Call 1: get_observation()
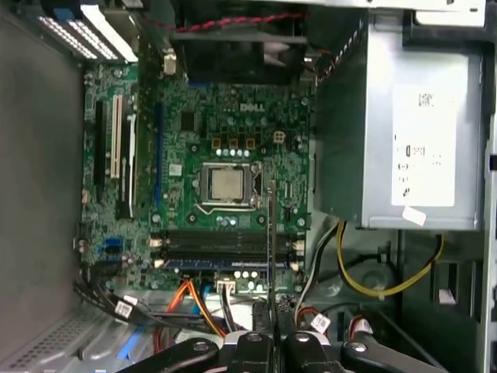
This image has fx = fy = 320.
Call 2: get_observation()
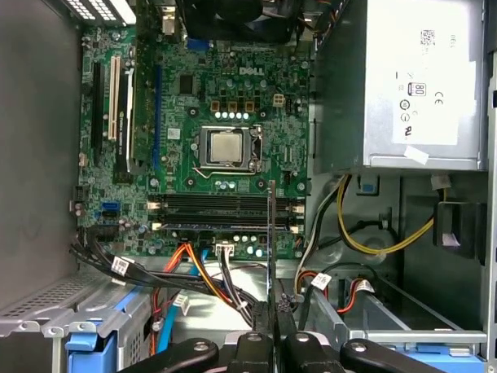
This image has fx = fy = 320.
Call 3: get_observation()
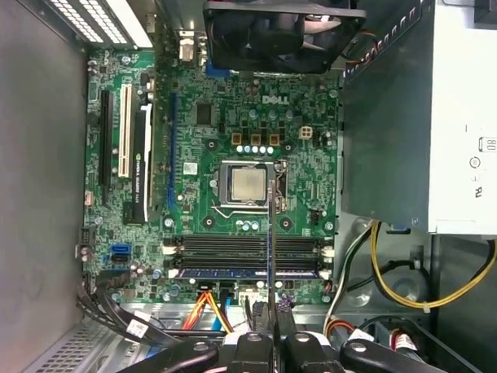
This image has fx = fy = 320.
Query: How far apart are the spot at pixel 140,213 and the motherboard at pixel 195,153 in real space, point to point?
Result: 9.4 centimetres
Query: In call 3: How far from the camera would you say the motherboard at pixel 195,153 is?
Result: 31.5 centimetres
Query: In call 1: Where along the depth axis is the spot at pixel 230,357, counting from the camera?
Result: 10.5 centimetres
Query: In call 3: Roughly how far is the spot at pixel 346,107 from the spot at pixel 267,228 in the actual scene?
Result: 14.5 centimetres
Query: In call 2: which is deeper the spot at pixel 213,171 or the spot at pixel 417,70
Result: the spot at pixel 213,171
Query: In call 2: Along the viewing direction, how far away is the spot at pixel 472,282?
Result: 23.4 centimetres
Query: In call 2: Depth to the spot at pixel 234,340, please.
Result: 11.2 centimetres
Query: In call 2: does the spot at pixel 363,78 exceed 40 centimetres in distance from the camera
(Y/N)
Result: N
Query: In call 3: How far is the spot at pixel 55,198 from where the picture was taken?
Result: 26.7 centimetres
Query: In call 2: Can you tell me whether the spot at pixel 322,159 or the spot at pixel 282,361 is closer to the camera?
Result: the spot at pixel 282,361
